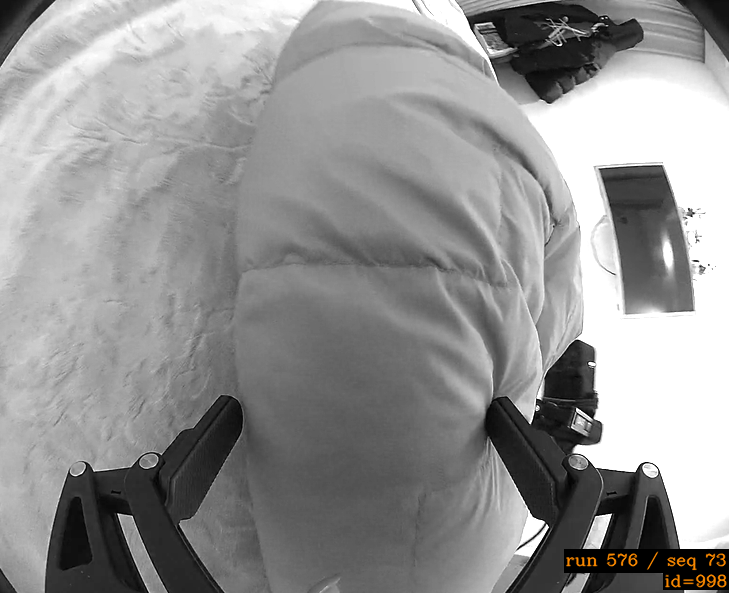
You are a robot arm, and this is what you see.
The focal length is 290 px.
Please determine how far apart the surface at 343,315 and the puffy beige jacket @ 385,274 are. I'd say 1.9cm.
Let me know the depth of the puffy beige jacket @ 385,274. Depth: 9.4cm.
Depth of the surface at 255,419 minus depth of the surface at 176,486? It's 4.4cm deeper.
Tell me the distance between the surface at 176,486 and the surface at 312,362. About 5.8cm, straight-line.
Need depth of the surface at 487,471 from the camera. That's 9.6cm.
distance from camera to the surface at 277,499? Roughly 9.5cm from the viewpoint.
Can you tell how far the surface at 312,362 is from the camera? Approximately 9.3cm.
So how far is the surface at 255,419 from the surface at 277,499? About 3.6cm apart.
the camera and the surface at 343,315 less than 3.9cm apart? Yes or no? No
